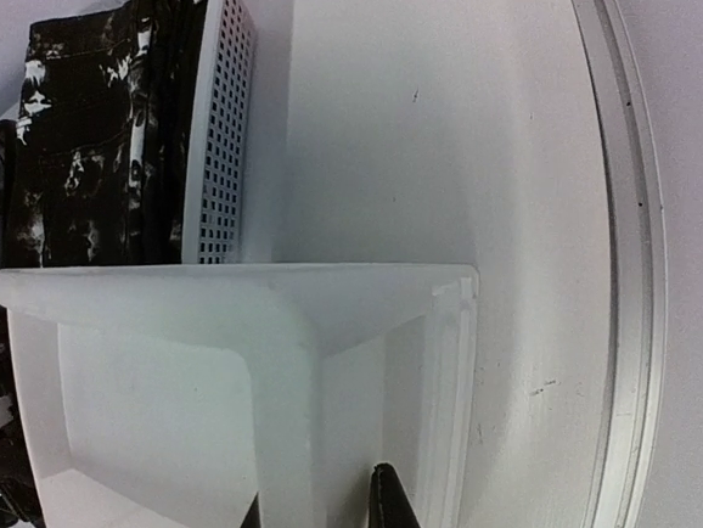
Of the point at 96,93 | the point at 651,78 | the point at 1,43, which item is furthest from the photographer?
the point at 1,43

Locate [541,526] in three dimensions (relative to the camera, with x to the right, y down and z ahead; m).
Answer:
(0.154, 0.205, 0.263)

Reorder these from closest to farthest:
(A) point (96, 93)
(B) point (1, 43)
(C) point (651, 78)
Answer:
1. (C) point (651, 78)
2. (A) point (96, 93)
3. (B) point (1, 43)

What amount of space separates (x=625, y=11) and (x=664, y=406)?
0.982ft

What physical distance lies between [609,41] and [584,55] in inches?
1.18

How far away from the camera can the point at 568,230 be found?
0.264 m

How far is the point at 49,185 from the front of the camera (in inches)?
12.12

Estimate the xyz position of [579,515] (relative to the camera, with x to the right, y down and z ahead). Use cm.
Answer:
(18.1, 19.3, 25.2)

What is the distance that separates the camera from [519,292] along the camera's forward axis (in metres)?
0.278

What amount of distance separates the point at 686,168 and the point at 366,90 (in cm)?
25.4

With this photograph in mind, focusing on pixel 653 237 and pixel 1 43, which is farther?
pixel 1 43

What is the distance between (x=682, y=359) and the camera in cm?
23.2

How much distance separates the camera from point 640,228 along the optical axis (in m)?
0.250

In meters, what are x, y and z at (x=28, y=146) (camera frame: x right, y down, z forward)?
(-0.294, -0.111, 0.294)

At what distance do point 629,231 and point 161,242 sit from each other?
1.039 feet

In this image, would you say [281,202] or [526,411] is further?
[281,202]

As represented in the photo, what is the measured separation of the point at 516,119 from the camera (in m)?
0.277

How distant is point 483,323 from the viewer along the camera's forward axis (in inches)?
11.30

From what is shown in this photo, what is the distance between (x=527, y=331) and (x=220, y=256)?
0.234 m

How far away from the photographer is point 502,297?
0.282 metres

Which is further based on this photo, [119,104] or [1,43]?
[1,43]

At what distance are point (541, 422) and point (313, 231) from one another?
0.231 meters

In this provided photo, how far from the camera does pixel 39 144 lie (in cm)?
29.4
